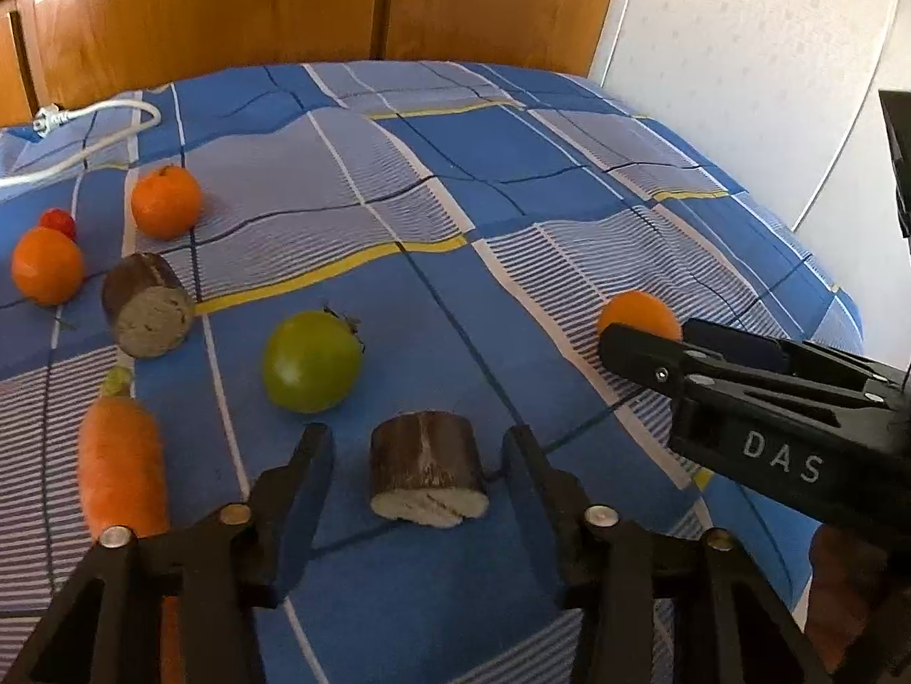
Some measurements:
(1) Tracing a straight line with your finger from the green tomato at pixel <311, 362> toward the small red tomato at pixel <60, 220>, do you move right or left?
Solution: left
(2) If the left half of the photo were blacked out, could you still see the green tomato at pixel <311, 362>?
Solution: no
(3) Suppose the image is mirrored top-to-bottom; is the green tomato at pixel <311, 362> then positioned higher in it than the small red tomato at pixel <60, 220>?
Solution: yes
